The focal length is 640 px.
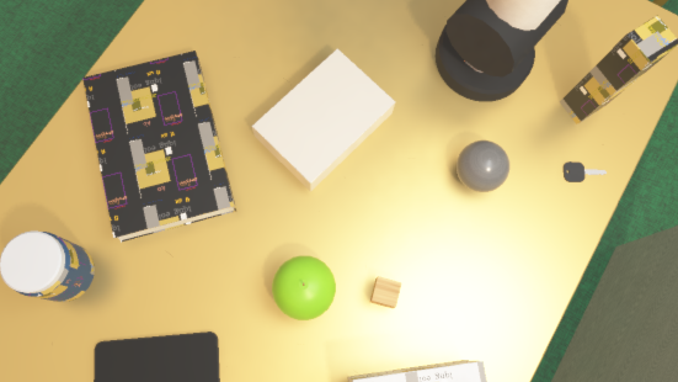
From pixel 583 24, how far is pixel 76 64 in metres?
1.48

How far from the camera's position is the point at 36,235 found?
0.69m

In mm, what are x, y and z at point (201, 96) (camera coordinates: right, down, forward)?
(-180, -123, 822)

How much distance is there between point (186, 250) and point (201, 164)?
0.11 m

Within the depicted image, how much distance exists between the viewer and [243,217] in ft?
2.68

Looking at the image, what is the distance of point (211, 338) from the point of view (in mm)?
771

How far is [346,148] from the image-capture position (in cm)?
80.1

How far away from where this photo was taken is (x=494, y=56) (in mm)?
754

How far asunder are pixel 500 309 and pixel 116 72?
0.58 meters

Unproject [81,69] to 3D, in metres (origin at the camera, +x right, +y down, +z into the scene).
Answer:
(-0.759, -0.358, 1.851)

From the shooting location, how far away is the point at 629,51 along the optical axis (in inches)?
27.45

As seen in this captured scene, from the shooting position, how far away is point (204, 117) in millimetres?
816

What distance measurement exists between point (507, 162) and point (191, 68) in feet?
1.40

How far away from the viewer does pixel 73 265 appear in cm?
71.6

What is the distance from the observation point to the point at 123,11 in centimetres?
190.2

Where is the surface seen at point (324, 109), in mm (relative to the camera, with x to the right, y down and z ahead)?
(-19, -105, 812)
